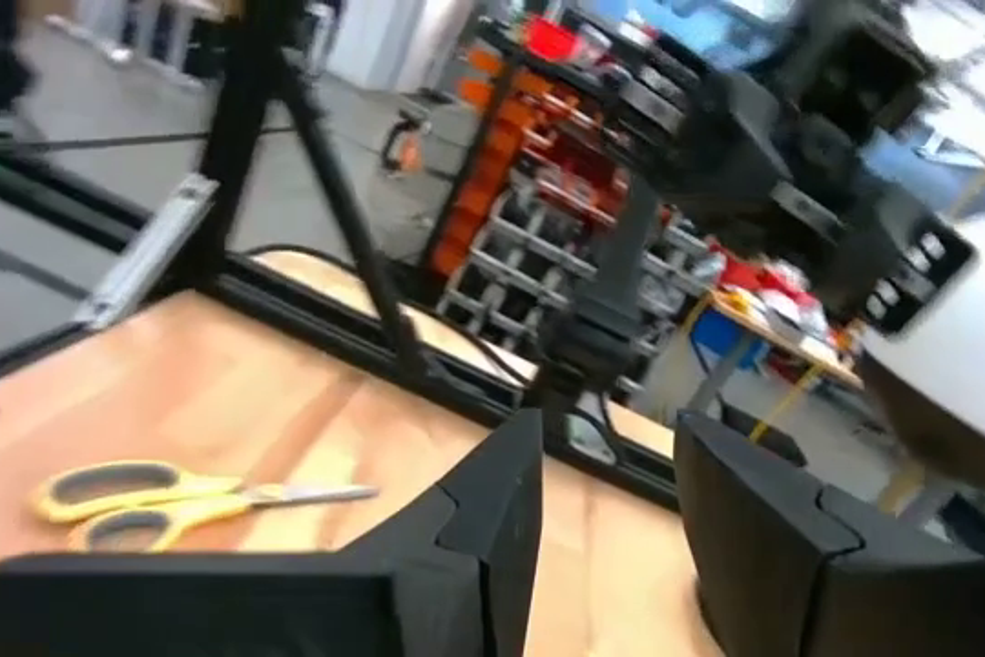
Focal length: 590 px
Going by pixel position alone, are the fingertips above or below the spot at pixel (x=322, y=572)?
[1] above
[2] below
1
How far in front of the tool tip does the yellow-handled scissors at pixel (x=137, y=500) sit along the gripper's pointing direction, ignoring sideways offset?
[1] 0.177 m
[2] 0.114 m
1
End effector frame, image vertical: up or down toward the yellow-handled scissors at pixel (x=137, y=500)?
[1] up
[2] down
2
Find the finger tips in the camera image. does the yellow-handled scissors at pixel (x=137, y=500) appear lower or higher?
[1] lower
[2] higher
1
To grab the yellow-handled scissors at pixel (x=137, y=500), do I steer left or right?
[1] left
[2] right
1
